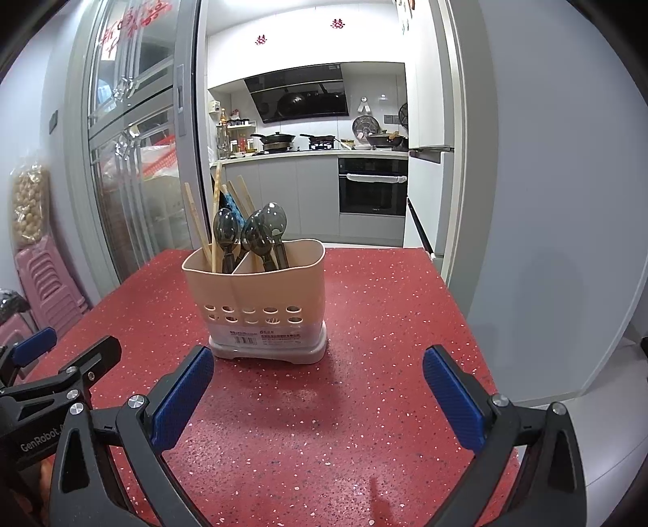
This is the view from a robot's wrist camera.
Give me the depth of the spoons at (x=258, y=233). Answer in m. Answer in JSON. Answer: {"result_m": 0.285}
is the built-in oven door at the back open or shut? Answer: Shut
Please verify whether the lens is less than 0.5 m from the tabletop at (x=384, y=324). Answer in JSON. Answer: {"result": true}
Could you estimate how far the surface at (x=267, y=191) is from the camera (m)? Answer in JSON. Answer: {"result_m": 2.034}
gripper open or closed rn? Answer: The gripper is open.
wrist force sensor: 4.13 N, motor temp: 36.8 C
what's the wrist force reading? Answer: 4.13 N
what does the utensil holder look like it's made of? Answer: It looks like it's made of plastic.
